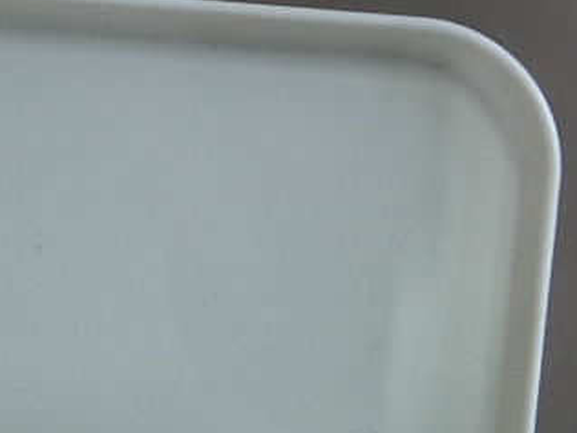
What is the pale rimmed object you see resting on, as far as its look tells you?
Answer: A plain, dark grey-brown surface
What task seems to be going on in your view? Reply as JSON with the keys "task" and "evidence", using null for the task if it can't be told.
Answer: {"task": null, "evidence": "only part of an empty, pale, rimmed tray is in view"}
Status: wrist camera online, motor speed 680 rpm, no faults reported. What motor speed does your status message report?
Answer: 680 rpm
Depth reading at the spot at pixel (x=397, y=143) (cm)? Return JSON.
Answer: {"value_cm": 20.5}
What's the distance to the tray @ (x=165, y=258) from the camera position (cm)? Return JSON.
Answer: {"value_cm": 21.2}
What's the distance to the spot at pixel (x=415, y=44) from the camera position (cm)? Return JSON.
Answer: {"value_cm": 20.1}
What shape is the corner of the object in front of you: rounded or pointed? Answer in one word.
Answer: Rounded
